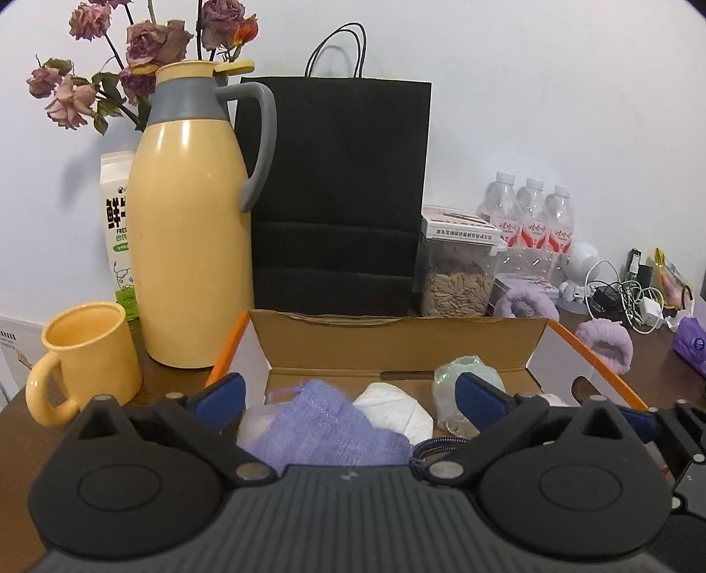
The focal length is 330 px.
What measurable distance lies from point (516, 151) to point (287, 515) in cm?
61.0

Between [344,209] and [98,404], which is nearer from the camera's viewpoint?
[98,404]

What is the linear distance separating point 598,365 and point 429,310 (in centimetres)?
25.6

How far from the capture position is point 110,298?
0.573 metres

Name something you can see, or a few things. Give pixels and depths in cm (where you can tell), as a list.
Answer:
- yellow mug (84,357): 20.8 cm
- open cardboard box (397,342): 32.3 cm
- seed jar (459,278): 43.9 cm
- yellow thermos jug (190,221): 26.9 cm
- black paper bag (340,199): 41.6 cm
- purple knitted pouch (327,432)

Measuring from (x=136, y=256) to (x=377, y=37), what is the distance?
18.81 inches

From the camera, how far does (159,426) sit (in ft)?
0.254

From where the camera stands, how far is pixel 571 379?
27.5 cm

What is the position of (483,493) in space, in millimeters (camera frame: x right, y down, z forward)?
(25, 37, 50)

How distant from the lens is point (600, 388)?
232 millimetres

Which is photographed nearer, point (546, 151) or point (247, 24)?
point (247, 24)

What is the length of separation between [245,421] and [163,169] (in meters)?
0.228

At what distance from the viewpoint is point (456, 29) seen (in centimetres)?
40.3

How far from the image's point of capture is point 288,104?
0.375 m

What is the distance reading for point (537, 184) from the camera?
0.483 m

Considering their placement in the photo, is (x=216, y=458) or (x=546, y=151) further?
(x=546, y=151)

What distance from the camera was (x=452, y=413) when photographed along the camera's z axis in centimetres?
24.4

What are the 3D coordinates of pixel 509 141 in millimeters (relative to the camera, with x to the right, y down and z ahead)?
(277, -267, 484)
